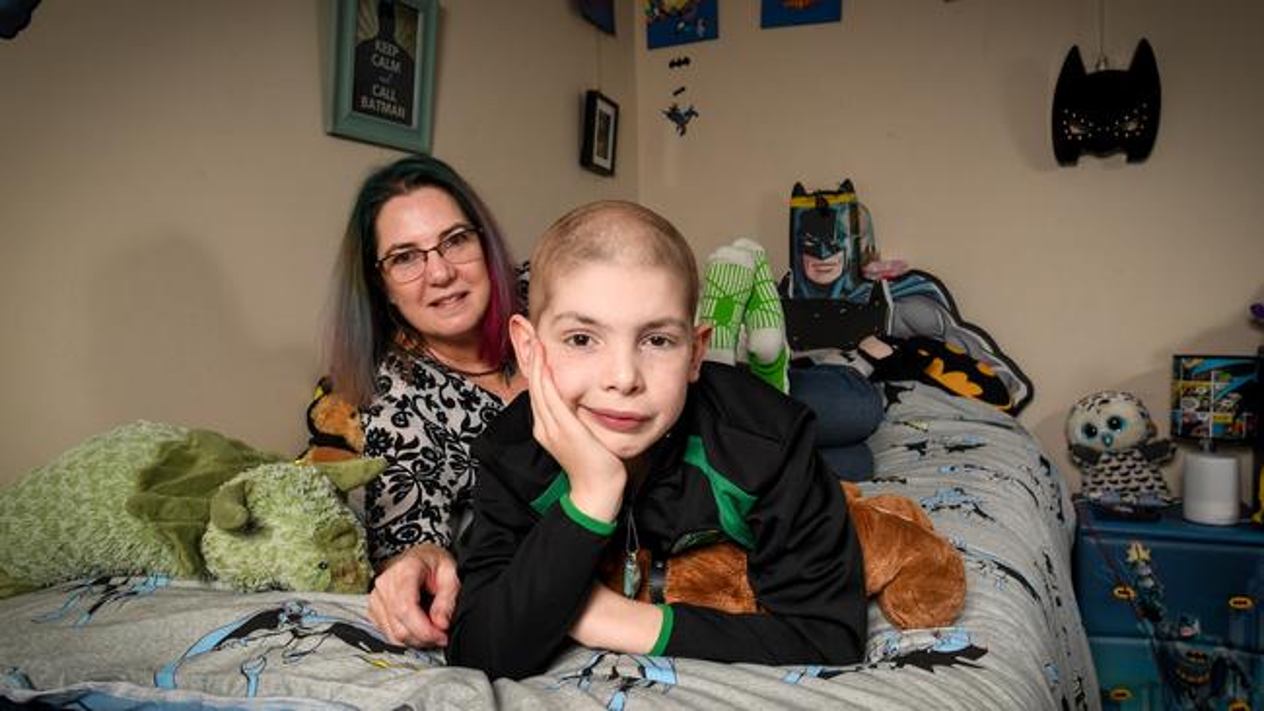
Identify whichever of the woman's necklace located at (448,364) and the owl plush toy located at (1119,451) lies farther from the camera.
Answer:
That's the owl plush toy.
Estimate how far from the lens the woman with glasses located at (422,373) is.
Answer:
Close to 4.1 ft.
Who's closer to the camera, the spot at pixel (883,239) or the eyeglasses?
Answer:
That would be the eyeglasses.
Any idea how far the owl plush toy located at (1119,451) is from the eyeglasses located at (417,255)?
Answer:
Best guess: 4.6 ft.
